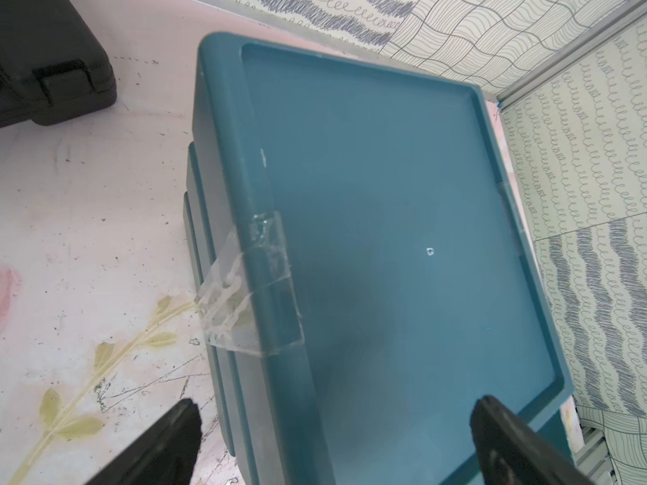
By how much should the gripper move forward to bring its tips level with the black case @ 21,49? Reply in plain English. Measured along the approach axis, the fingertips are short of the black case @ 21,49 by 8 in.
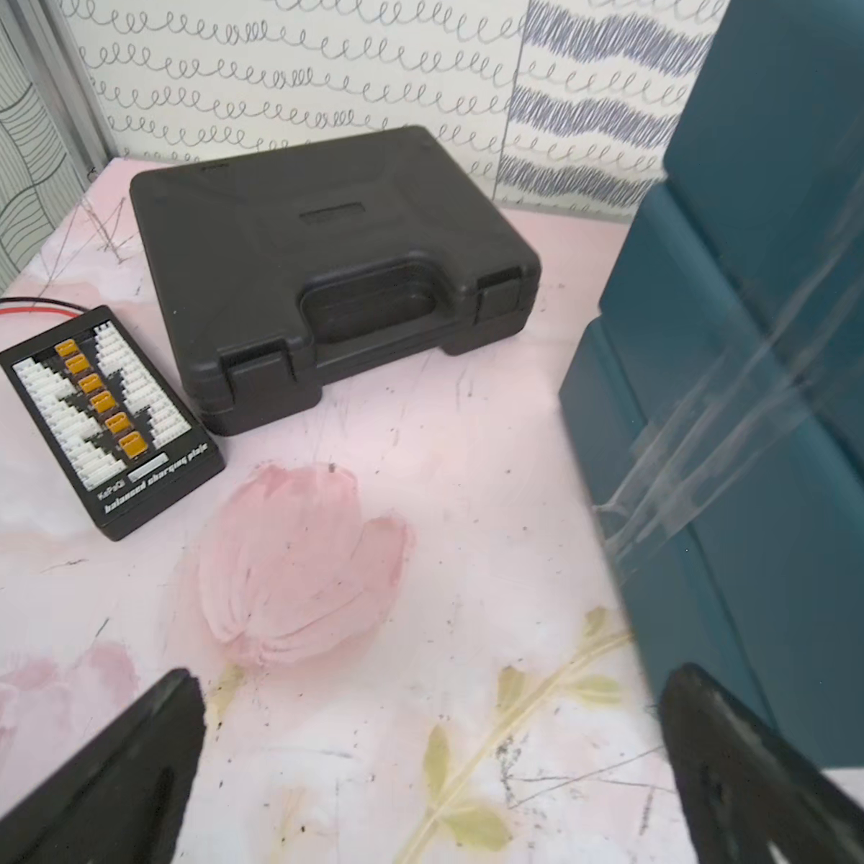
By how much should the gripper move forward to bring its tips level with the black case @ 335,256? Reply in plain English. Measured along the approach axis, the fingertips are short of the black case @ 335,256 by 10 in.
